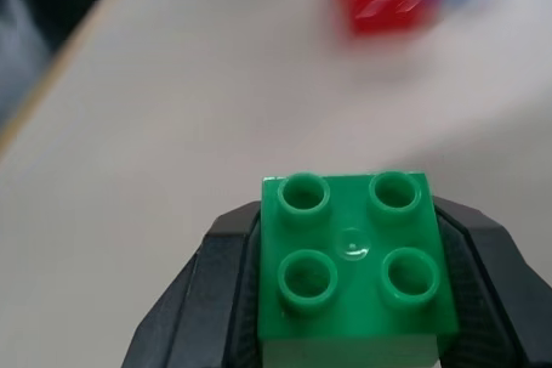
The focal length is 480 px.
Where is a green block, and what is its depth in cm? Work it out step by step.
Location: (352, 270)
Edges: (259, 278), (445, 264)
Span in the image = √((445 − 259)² + (278 − 264)²) = 187 px
Actual span ≈ 3.0 cm
Depth = focal length × actual span ÷ span in the image = 480 × 3.0 ÷ 187 = 7.7 cm
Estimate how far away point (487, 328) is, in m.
0.063
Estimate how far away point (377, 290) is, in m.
0.075
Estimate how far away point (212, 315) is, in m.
0.063
